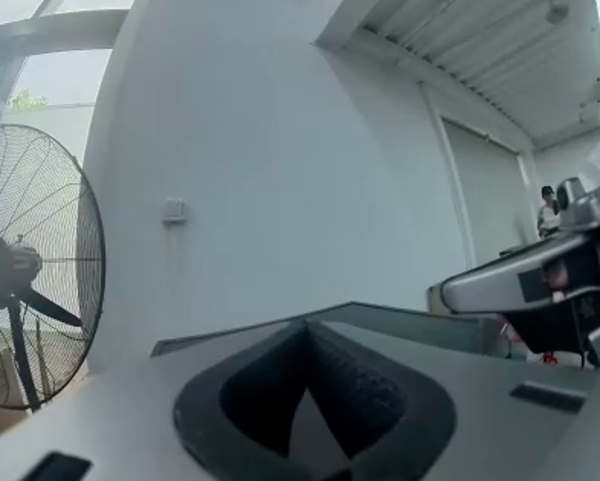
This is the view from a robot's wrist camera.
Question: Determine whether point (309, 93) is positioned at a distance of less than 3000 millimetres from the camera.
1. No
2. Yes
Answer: 2.

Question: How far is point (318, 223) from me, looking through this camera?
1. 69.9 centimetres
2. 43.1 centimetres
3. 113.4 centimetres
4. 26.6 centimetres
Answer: 3.

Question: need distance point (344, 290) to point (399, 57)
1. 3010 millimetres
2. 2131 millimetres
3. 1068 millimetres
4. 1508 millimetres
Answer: 2.

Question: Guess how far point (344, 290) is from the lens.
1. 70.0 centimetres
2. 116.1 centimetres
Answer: 2.

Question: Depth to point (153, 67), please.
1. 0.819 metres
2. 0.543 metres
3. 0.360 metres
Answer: 1.

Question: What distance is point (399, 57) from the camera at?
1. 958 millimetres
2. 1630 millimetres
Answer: 2.

